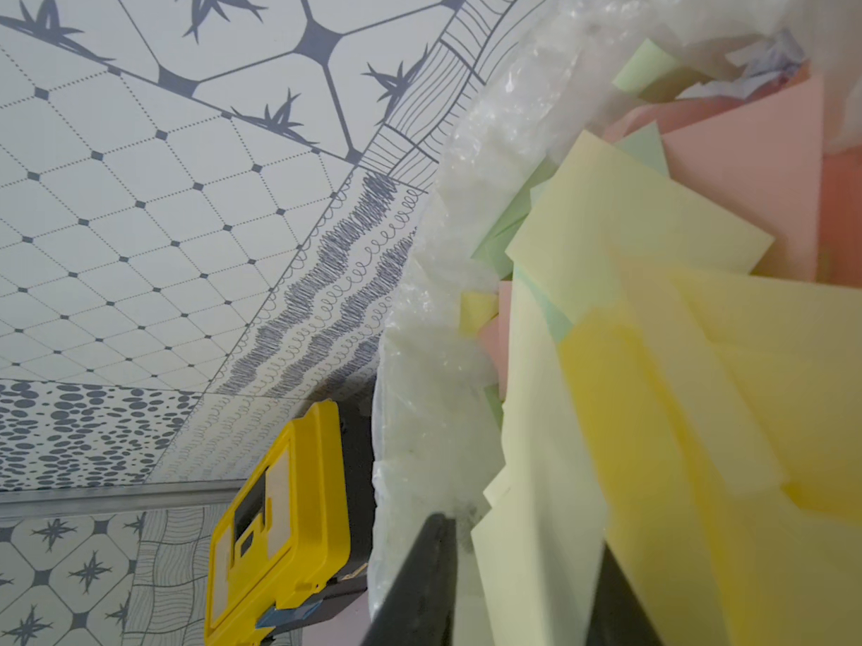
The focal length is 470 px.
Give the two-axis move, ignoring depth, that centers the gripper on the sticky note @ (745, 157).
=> right 6.3 centimetres, up 5.6 centimetres
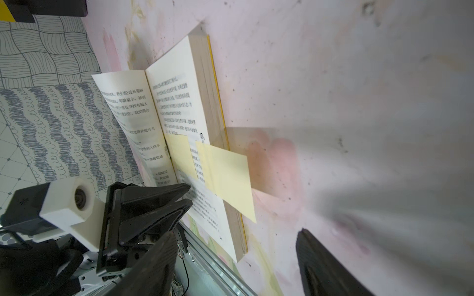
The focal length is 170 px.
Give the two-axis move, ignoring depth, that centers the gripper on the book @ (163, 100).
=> left 8.6 centimetres, up 4.4 centimetres
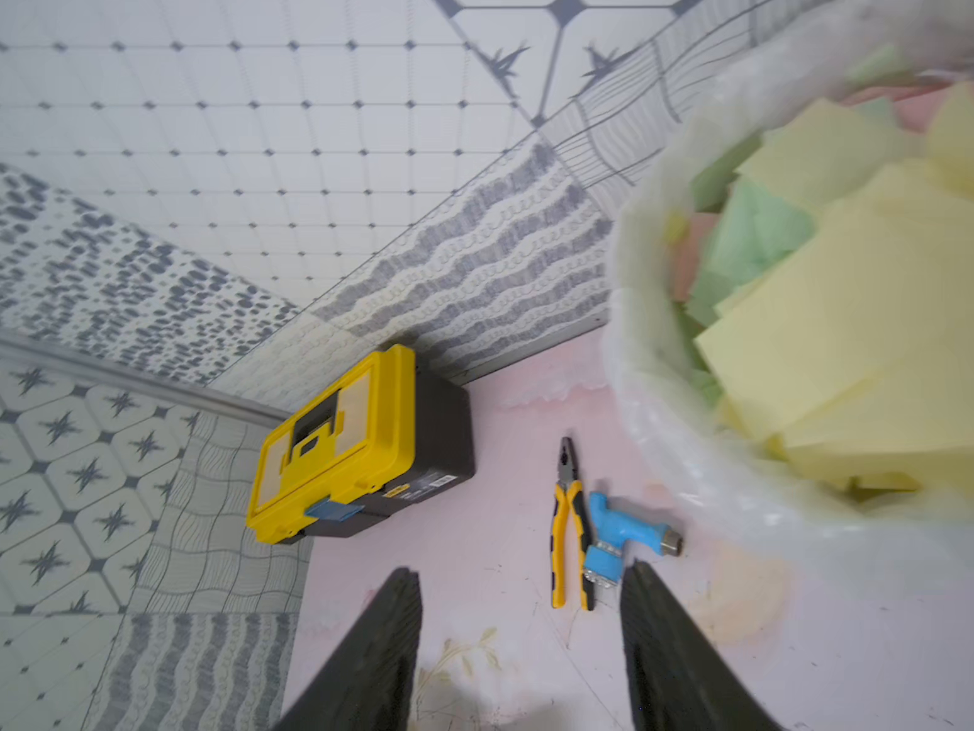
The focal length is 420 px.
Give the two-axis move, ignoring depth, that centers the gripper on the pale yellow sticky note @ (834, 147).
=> right 14.6 centimetres, up 7.7 centimetres
